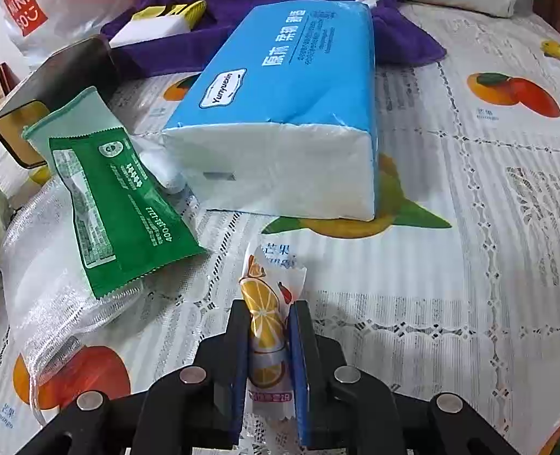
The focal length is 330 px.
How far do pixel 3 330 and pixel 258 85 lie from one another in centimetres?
20.2

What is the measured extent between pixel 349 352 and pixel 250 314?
4.2 centimetres

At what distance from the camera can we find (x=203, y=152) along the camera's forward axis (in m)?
0.14

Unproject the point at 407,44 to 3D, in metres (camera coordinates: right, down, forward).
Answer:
(0.100, -0.142, 0.218)

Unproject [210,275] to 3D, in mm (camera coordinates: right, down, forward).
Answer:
(-31, 22, 149)

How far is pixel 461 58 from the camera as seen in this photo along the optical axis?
23.1 centimetres

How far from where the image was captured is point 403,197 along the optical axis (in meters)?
0.16

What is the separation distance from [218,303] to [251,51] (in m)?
0.12

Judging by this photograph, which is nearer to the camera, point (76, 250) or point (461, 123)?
point (76, 250)

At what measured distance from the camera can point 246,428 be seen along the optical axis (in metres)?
0.11

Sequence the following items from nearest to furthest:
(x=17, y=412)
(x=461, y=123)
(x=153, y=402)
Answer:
(x=153, y=402) → (x=17, y=412) → (x=461, y=123)

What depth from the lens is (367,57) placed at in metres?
0.14

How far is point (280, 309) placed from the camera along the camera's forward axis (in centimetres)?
11.6

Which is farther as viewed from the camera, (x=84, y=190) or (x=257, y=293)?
(x=84, y=190)

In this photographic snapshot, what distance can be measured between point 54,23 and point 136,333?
20.69 inches

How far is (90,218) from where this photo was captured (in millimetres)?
143

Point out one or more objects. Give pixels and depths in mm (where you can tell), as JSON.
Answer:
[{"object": "green pouch", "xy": [116, 204], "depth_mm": 155}, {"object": "clear mesh bag", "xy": [56, 285]}, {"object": "blue tissue pack", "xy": [290, 106], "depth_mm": 121}]

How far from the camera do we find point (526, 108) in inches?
7.30
